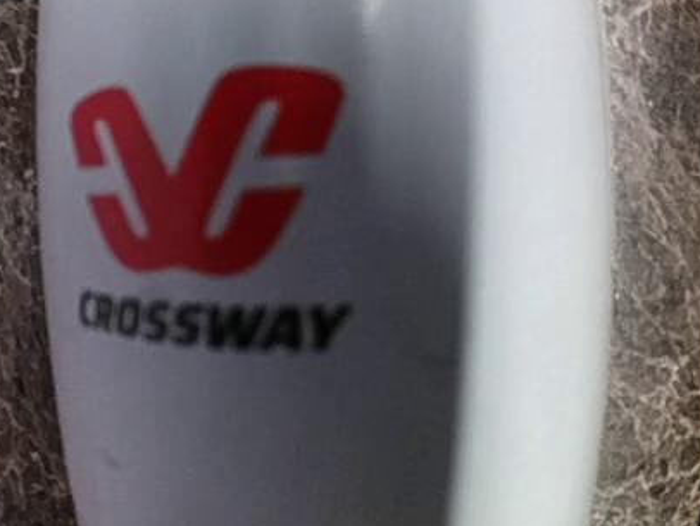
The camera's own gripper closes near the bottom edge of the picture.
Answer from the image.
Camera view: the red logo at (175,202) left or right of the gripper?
left
